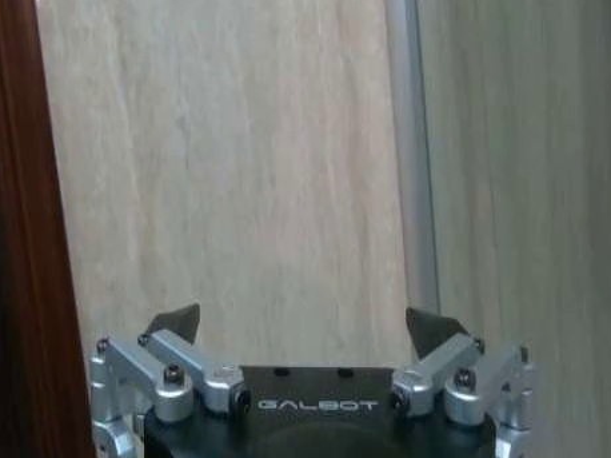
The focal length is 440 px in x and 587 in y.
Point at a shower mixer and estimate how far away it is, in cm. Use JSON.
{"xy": [186, 419], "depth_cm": 12.6}
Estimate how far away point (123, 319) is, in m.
0.536
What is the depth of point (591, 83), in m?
0.995
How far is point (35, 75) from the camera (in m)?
0.475
